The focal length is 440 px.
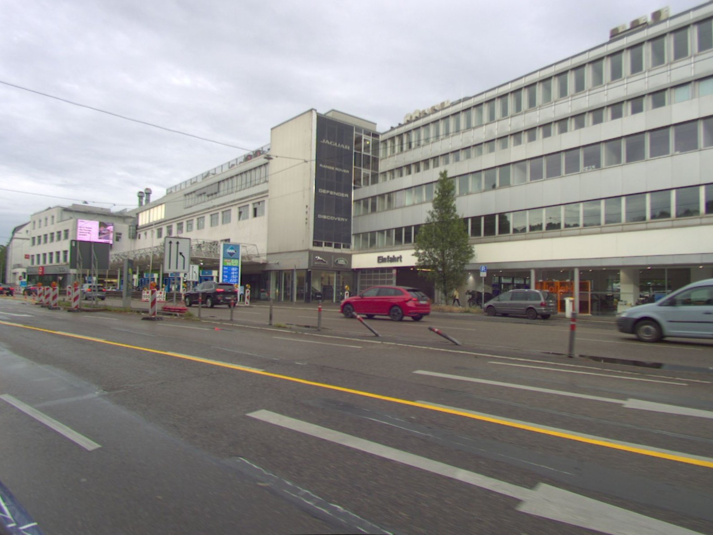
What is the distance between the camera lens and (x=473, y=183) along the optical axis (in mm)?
36108

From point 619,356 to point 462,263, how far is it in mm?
22762

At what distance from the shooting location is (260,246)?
169 ft

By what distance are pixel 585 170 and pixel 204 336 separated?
26612mm

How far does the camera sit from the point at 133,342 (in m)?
10.8

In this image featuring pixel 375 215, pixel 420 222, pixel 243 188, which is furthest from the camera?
pixel 243 188

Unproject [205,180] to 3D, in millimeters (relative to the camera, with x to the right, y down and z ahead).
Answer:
(-22084, -12333, 64270)

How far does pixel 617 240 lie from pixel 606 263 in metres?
1.47

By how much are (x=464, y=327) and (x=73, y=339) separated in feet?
40.8

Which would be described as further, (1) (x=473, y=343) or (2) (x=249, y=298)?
(2) (x=249, y=298)

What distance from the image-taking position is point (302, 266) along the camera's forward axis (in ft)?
145

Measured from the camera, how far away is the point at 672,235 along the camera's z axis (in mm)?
24824

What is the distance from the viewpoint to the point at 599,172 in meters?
28.0

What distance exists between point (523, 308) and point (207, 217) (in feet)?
157

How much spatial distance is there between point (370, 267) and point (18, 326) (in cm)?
3248

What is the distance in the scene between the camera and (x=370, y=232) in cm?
4488

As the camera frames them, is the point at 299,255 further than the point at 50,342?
Yes

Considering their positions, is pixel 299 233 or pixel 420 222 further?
pixel 299 233

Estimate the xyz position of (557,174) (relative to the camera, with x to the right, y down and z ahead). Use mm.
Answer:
(15157, -6866, 34044)

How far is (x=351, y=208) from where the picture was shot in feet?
156

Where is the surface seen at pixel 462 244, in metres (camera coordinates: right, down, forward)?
(7.66, -1.59, 32.44)

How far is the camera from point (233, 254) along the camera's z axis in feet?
139

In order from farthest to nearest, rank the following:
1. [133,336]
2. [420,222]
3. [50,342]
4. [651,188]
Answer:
[420,222]
[651,188]
[133,336]
[50,342]
